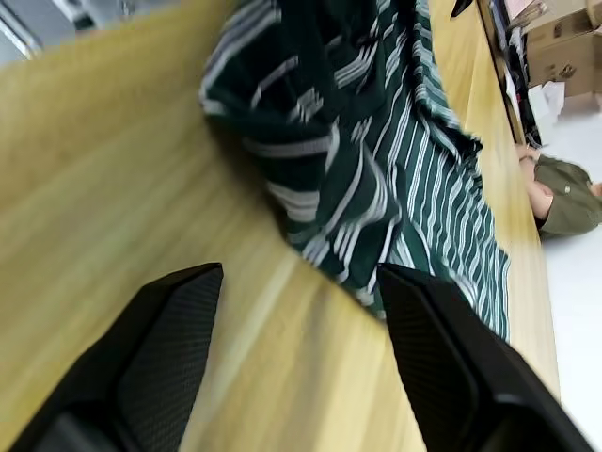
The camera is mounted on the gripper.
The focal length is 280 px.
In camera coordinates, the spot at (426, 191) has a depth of 0.240 m.
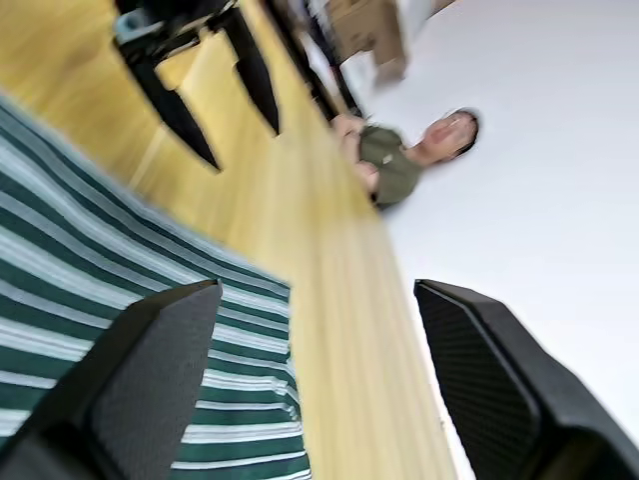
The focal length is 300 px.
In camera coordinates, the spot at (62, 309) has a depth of 0.157 m.
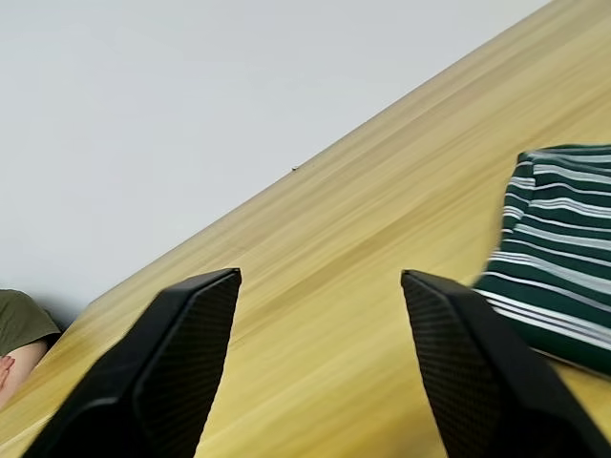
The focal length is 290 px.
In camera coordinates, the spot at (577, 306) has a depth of 0.147 m.
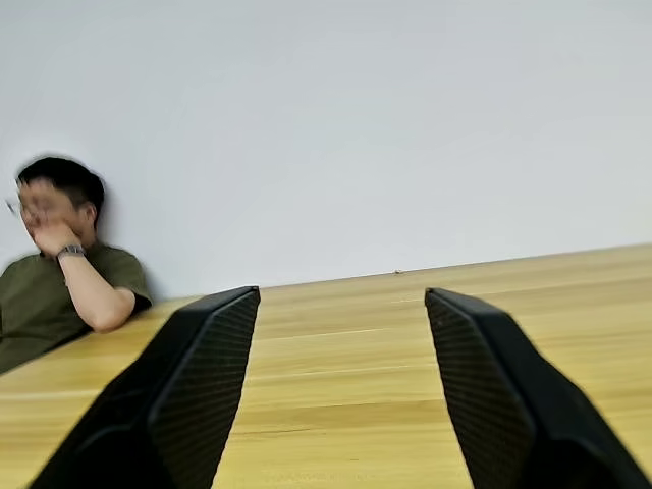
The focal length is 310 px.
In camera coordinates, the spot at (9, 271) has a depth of 0.741 m.
